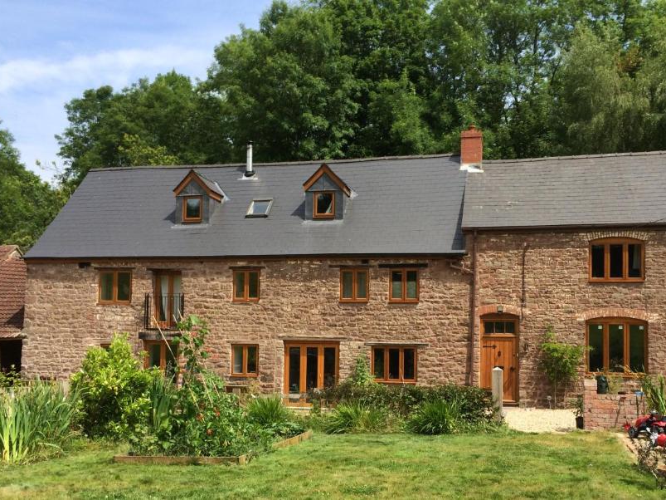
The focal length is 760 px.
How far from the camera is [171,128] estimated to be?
155 ft

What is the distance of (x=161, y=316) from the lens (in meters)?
24.6

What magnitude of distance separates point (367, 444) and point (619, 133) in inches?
867

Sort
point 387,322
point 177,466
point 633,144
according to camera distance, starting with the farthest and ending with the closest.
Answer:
point 633,144, point 387,322, point 177,466

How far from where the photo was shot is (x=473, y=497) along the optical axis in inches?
400

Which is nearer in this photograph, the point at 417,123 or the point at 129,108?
the point at 417,123

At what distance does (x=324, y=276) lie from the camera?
2330 cm

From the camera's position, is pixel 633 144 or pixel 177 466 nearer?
pixel 177 466

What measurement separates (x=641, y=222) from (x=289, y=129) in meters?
20.9

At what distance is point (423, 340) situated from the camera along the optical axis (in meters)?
22.3

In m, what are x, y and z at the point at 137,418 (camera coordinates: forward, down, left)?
(14.23, 3.13, 3.65)

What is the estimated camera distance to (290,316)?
23479mm

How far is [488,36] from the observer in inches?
1680

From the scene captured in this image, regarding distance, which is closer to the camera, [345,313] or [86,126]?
[345,313]

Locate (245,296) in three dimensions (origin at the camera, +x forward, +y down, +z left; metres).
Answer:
(23.92, 1.47, 2.74)

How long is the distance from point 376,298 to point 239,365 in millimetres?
4884

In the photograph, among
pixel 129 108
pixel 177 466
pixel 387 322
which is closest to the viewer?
pixel 177 466

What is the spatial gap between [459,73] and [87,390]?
30.5 m

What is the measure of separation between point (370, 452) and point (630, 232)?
459 inches

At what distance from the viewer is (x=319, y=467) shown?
1194 centimetres

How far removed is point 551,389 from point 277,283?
8.76 m

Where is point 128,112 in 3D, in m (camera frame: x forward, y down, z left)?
(48.70, -8.76, 13.06)

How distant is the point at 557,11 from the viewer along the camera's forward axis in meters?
41.6
